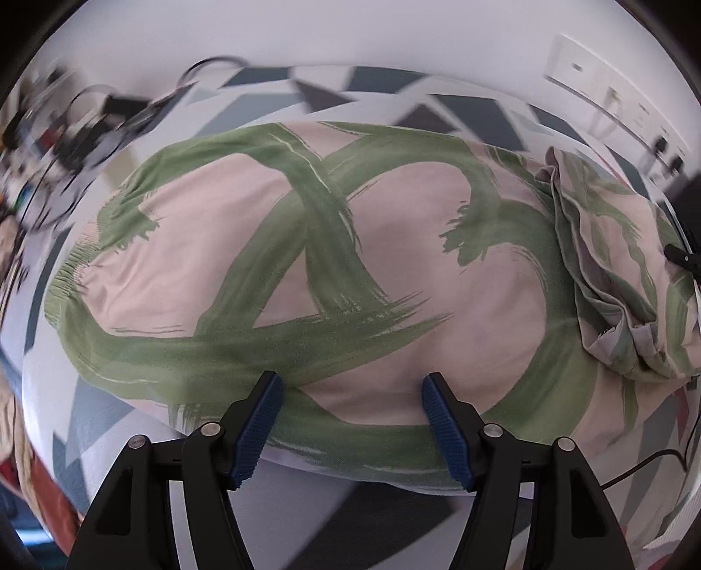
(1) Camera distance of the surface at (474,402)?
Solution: Roughly 0.112 m
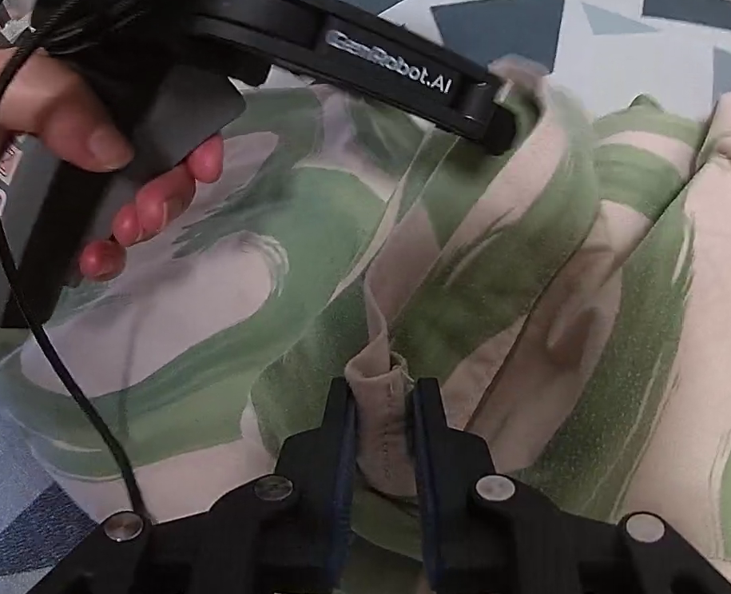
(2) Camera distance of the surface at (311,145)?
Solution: Roughly 0.231 m
